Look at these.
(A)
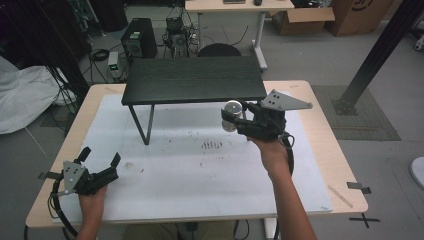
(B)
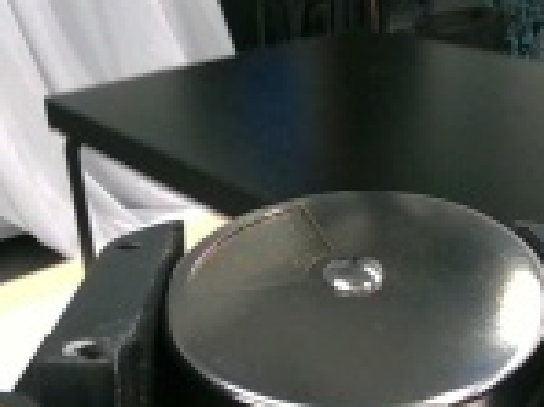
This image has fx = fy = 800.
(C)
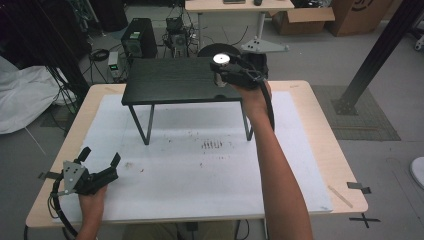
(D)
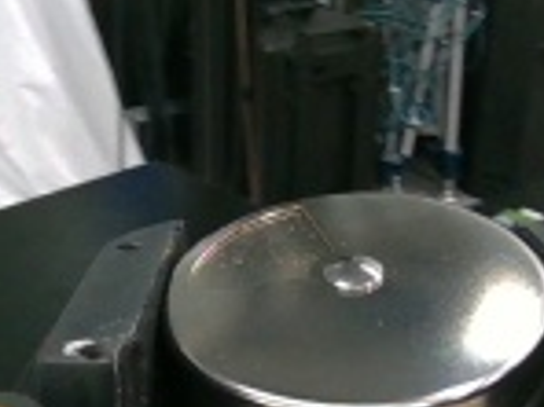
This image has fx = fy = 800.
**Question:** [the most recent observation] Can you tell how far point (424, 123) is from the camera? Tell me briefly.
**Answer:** 240 cm, roughly.

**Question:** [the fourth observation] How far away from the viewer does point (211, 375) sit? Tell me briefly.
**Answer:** It's about 7 cm away.

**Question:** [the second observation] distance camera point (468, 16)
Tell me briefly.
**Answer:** About 210 cm from the camera.

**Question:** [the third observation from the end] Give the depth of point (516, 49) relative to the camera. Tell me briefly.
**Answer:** Looks like 230 cm.

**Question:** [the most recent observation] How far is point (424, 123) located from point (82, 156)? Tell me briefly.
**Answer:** Around 101 cm, point to point.

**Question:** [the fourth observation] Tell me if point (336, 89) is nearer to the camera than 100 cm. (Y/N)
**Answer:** N

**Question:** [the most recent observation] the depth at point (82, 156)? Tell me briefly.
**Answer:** That's 201 cm.

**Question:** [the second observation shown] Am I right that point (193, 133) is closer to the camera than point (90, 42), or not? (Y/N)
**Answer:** Y

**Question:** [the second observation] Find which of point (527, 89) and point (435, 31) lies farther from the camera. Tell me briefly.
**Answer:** Point (435, 31) is deeper.

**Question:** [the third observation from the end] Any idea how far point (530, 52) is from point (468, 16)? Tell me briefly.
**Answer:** Just about 33 cm.

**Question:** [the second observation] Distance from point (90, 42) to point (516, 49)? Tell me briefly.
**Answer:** About 119 cm apart.

